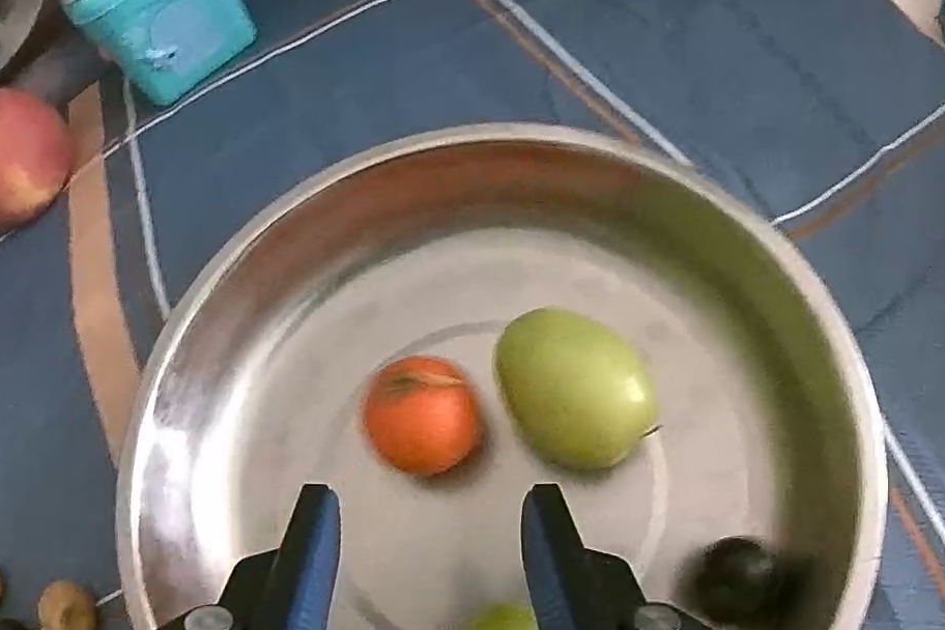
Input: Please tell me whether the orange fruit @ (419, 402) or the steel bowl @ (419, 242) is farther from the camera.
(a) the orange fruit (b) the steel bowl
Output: (b)
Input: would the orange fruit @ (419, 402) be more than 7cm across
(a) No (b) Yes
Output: (a)
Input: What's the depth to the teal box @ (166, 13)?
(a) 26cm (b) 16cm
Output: (a)
